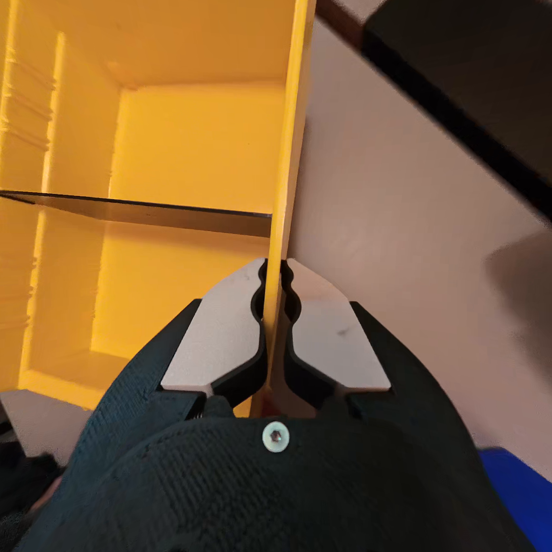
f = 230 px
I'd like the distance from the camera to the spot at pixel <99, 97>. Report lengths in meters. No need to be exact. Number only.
0.21
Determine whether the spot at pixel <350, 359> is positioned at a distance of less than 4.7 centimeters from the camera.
nope
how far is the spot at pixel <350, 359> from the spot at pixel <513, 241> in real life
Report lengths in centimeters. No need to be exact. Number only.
21
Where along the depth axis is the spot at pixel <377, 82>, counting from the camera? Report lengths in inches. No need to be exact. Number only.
8
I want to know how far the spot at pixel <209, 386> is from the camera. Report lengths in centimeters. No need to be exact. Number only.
6
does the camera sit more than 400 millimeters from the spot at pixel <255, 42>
nope
